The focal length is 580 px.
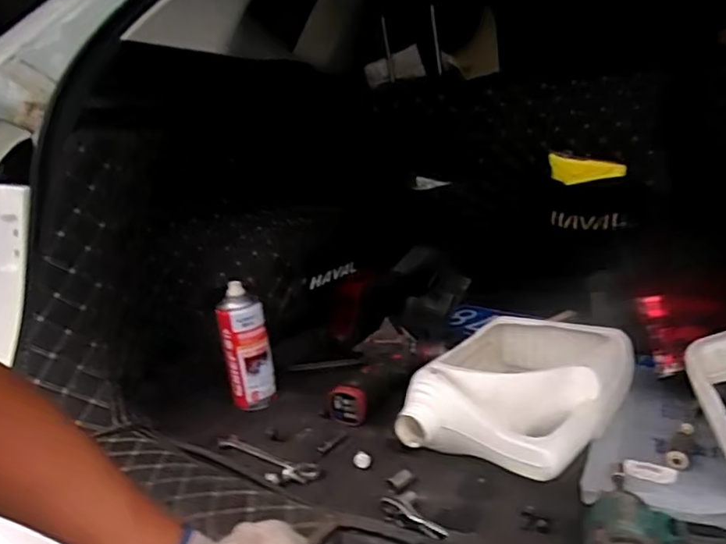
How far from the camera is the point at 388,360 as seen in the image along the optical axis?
880 mm

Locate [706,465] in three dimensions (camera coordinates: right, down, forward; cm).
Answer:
(36.6, 20.7, 62.1)

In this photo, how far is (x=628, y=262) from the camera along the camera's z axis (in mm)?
1018

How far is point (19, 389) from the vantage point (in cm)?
41.2

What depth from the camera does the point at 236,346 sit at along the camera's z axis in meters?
0.829

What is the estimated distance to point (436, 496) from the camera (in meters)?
0.611

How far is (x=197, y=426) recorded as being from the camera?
0.808 metres

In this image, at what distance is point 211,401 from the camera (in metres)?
0.892

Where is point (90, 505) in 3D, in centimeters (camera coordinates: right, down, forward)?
(-18.0, 15.5, 38.9)

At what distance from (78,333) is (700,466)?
0.755 metres

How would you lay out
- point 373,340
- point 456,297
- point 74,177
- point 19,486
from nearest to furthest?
point 19,486, point 74,177, point 373,340, point 456,297

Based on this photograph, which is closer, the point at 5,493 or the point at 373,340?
the point at 5,493

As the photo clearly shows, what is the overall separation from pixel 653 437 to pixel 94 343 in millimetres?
704

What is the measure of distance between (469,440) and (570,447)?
10.4 centimetres

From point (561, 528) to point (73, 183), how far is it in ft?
2.263

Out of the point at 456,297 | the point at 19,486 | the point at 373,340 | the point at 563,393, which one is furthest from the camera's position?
the point at 456,297

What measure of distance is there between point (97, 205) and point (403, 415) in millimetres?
477

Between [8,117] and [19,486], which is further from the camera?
[8,117]

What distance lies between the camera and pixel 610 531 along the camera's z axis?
45.2 cm

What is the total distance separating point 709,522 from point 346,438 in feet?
1.301

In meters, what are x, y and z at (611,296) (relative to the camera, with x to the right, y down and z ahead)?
(0.385, 0.038, 0.902)

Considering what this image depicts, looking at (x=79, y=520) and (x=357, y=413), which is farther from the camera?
(x=357, y=413)

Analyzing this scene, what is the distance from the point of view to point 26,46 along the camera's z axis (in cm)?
78.5
